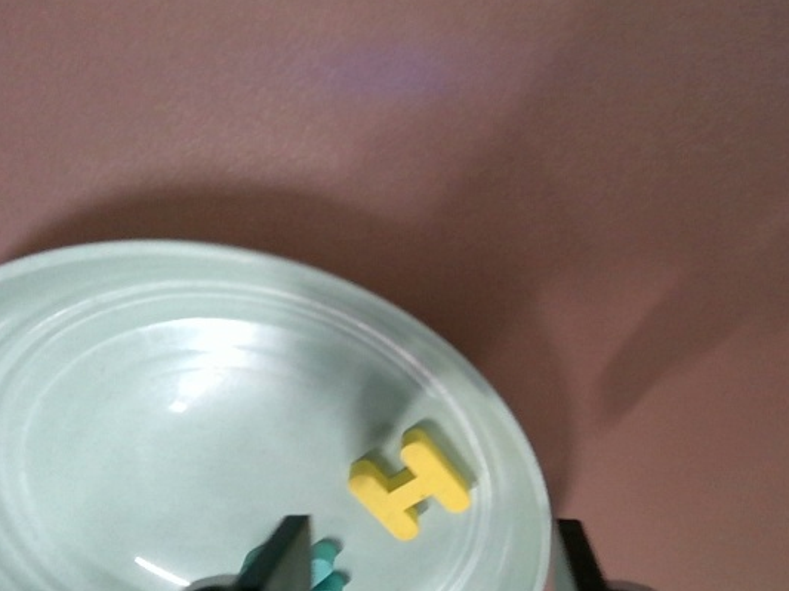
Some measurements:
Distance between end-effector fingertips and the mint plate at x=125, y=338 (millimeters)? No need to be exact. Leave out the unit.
109

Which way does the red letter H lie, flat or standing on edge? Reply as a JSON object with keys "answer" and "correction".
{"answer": "flat", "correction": "The letter H is yellow, not red."}

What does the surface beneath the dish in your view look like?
A plain, brownish-pink surface

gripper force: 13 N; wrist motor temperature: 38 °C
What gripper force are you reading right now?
13 N

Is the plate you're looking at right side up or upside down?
Right side up

